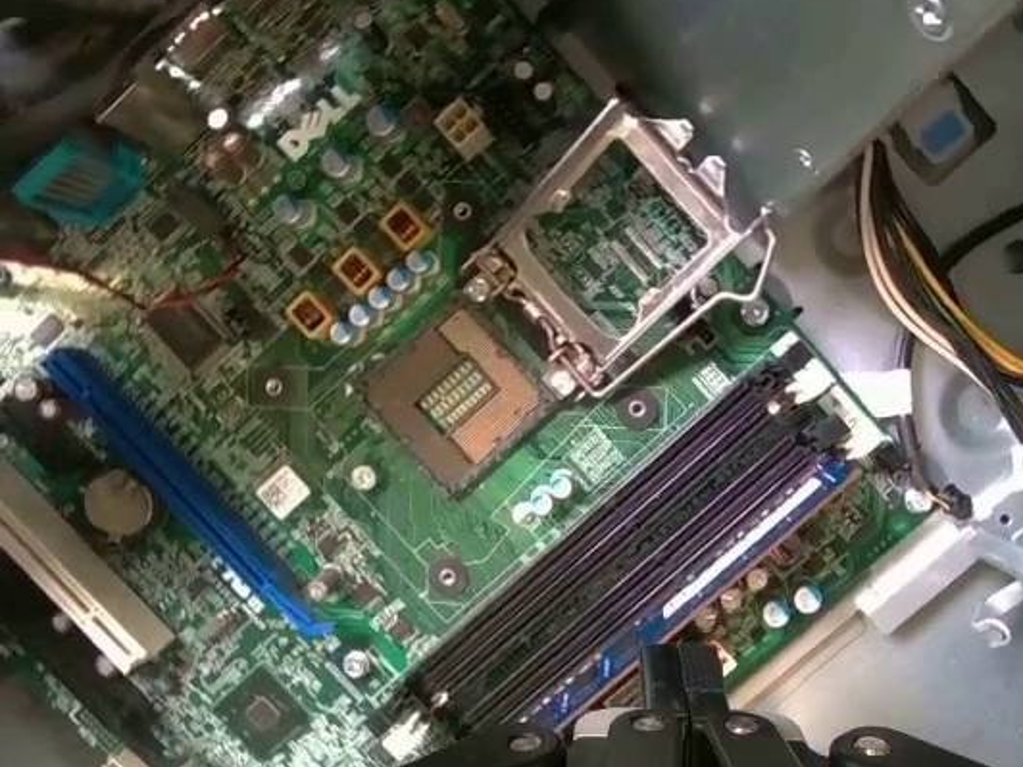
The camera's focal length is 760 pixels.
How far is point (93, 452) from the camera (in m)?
0.221
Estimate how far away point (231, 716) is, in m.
0.229
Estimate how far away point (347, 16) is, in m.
0.211
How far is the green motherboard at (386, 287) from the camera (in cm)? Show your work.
Real span ~ 19.9 cm
Endpoints: (122, 577), (577, 79)
Apparent span = sqrt((577 - 122)**2 + (577 - 79)**2) = 675 px
Depth = focal length * real span / apparent span = 760 * 19.9 / 675 = 22.4 cm
